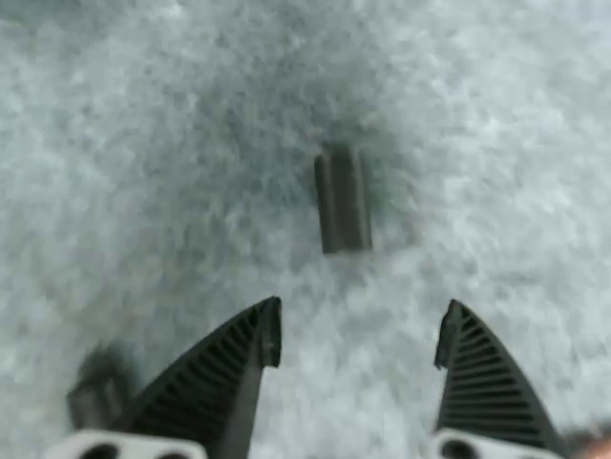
width of the dark sleeve @ <343, 200> in millimetres? Leave out the unit.
17
